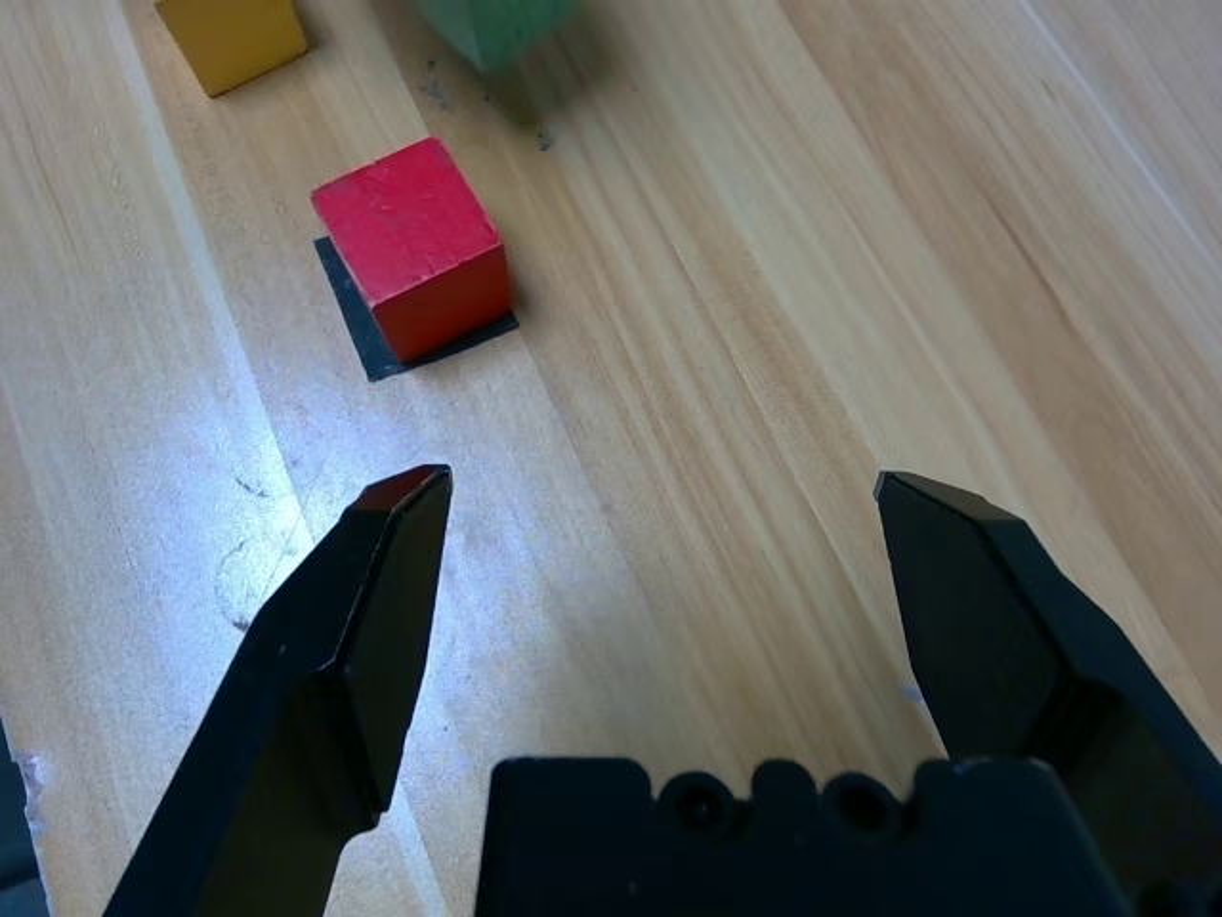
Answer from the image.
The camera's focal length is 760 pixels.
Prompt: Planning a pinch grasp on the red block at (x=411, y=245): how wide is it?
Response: 40 millimetres.

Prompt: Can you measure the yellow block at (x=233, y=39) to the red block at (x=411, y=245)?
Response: 114 millimetres.

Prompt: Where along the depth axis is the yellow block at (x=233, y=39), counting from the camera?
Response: 244 millimetres.

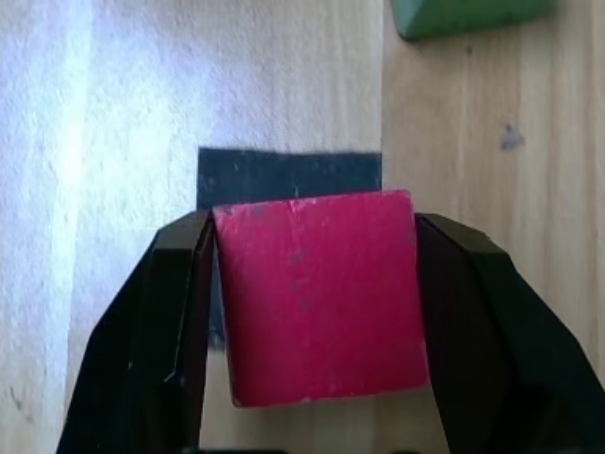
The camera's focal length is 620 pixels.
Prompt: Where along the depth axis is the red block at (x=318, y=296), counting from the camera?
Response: 118 millimetres.

